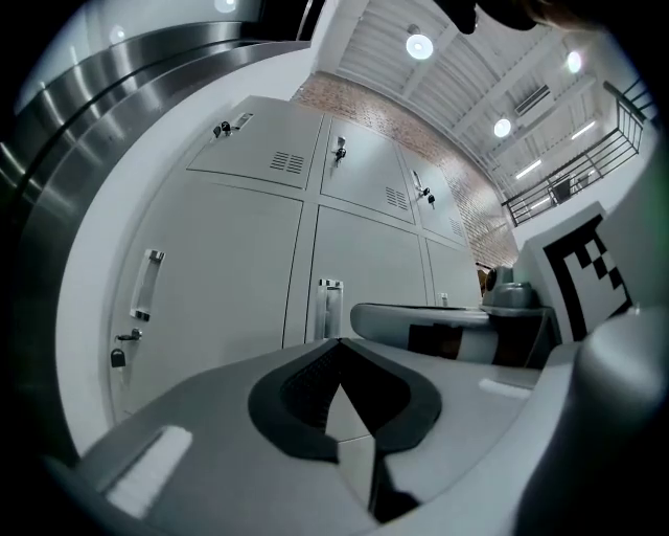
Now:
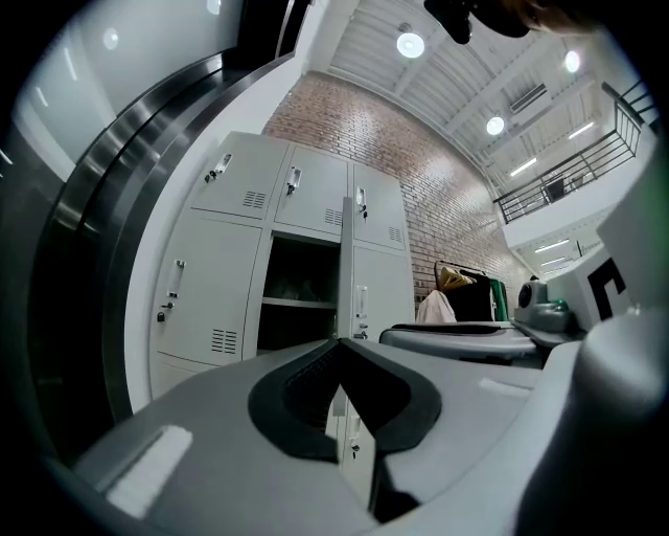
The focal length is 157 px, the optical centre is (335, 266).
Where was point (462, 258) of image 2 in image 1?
[485, 261]
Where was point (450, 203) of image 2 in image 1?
[467, 204]
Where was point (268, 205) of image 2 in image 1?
[309, 172]
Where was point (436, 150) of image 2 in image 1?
[447, 151]
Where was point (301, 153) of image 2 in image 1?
[340, 124]
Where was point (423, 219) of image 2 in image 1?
hidden
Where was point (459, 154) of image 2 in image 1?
[466, 157]
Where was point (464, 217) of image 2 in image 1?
[481, 218]
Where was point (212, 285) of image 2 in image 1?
[214, 296]
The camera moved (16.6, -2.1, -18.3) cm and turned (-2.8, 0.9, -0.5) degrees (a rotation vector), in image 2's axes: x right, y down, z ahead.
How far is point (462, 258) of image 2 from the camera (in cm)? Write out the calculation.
Match in image 1: (485, 261)
Lens distortion: too large to triangulate
Depth: about 163.8 cm
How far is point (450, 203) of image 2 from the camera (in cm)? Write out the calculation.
Match in image 1: (467, 204)
Lens distortion: too large to triangulate
Depth: about 186.7 cm
